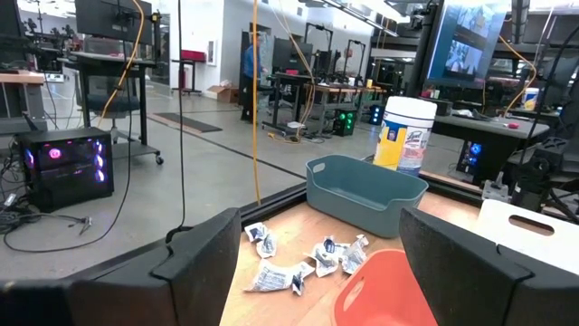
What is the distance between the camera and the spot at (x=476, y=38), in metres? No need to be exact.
1.12
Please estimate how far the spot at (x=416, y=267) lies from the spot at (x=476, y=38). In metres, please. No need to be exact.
1.34
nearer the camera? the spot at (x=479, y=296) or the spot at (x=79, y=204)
spot at (x=479, y=296)
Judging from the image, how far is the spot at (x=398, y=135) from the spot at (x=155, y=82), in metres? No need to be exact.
5.70
